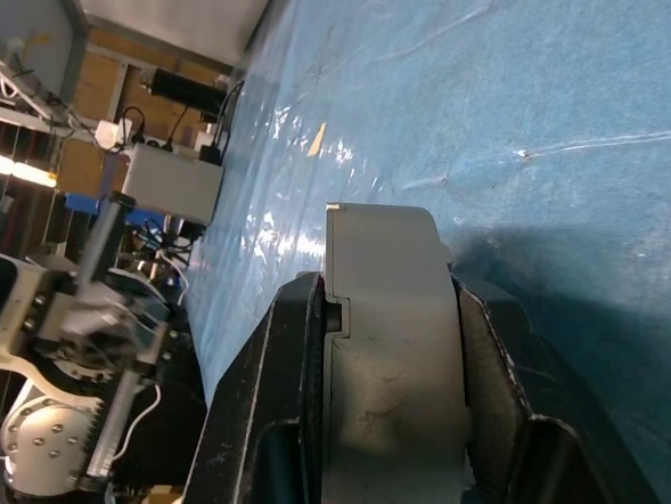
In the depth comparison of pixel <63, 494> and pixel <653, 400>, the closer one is pixel <653, 400>.
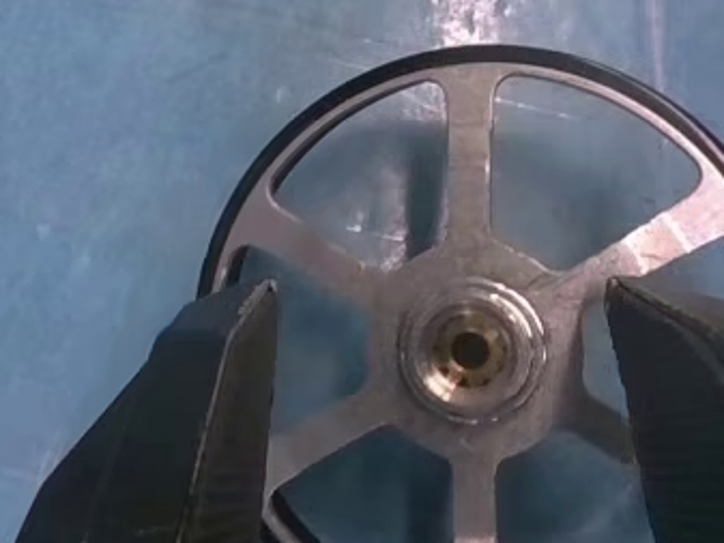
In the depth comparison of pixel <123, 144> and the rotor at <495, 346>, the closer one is the rotor at <495, 346>.
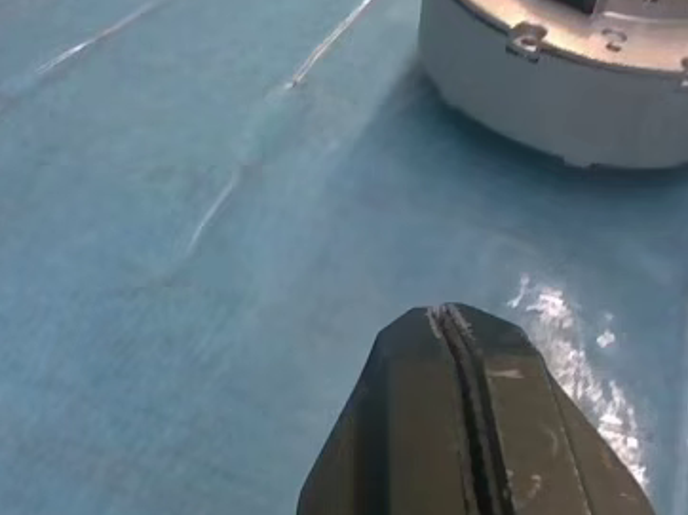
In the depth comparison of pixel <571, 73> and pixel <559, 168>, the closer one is pixel <571, 73>.
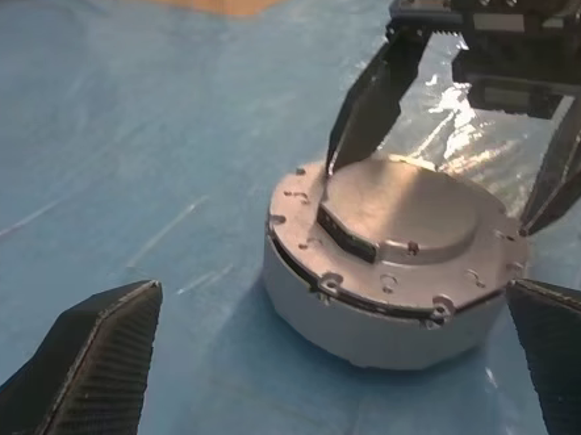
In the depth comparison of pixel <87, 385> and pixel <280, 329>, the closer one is pixel <87, 385>.
